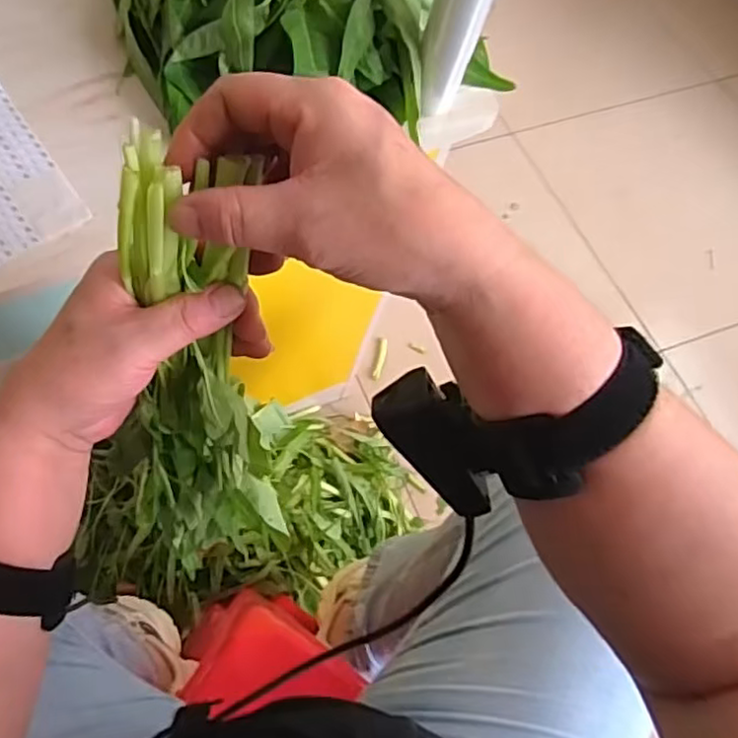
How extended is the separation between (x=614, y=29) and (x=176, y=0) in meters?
1.966

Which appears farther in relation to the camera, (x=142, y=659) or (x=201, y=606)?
(x=201, y=606)

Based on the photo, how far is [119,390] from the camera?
279 mm

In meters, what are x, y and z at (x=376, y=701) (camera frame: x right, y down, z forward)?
(0.000, 0.264, 0.558)

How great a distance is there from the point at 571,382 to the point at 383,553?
2.149ft

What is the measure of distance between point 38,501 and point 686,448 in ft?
0.880

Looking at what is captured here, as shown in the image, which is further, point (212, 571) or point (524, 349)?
point (212, 571)

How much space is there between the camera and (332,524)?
1.093m

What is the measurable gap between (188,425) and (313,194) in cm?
16.3

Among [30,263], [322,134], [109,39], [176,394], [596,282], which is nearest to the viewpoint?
[322,134]

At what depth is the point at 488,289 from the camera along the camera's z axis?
9.49 inches

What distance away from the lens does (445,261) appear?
0.776 ft

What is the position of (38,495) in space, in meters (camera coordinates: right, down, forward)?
(-0.152, 0.059, 0.285)

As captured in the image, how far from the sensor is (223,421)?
12.61 inches

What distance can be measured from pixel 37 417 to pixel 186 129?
0.143 metres

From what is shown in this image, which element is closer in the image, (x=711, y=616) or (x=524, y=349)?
(x=524, y=349)

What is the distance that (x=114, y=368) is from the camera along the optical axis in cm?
27.4

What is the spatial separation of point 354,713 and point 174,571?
61.1 cm

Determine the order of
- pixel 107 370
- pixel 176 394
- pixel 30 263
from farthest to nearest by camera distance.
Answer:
1. pixel 30 263
2. pixel 176 394
3. pixel 107 370

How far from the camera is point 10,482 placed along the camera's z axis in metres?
0.275

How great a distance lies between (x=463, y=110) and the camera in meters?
0.576

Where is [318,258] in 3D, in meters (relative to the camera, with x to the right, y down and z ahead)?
(-0.019, -0.041, 0.235)

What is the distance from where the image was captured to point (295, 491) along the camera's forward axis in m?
1.066
